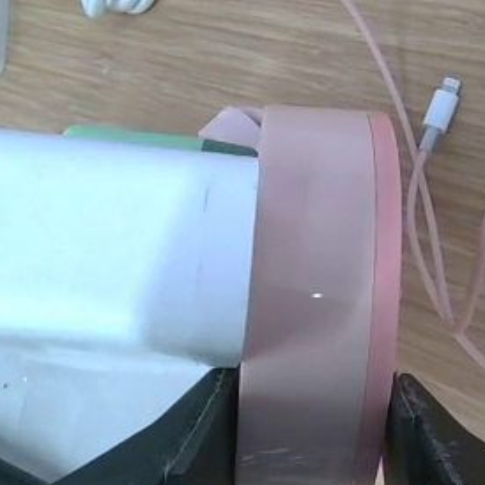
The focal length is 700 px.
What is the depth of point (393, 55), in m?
0.271
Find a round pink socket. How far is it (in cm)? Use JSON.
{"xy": [315, 347], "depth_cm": 12.5}
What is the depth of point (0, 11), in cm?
40.5
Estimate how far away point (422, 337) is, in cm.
26.2
